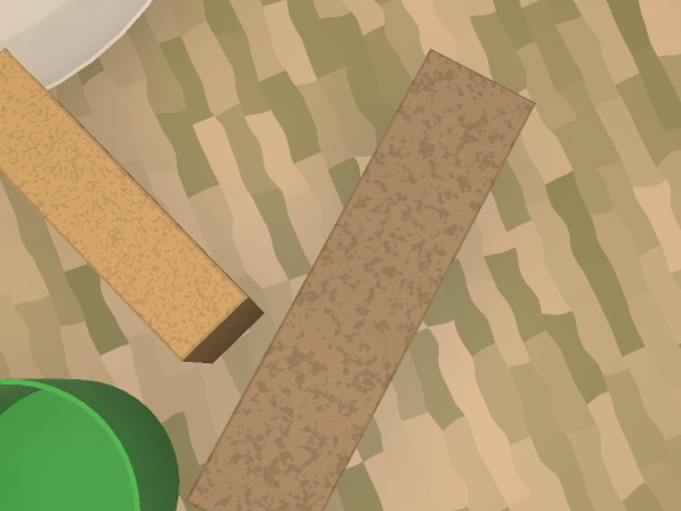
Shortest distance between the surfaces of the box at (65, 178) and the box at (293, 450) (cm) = 1.1
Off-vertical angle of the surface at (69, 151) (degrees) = 90
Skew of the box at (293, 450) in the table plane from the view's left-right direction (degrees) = 62
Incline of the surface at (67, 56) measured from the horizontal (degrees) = 29
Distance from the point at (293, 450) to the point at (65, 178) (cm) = 9.6
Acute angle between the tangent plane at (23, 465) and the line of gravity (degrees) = 90
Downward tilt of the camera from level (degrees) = 82
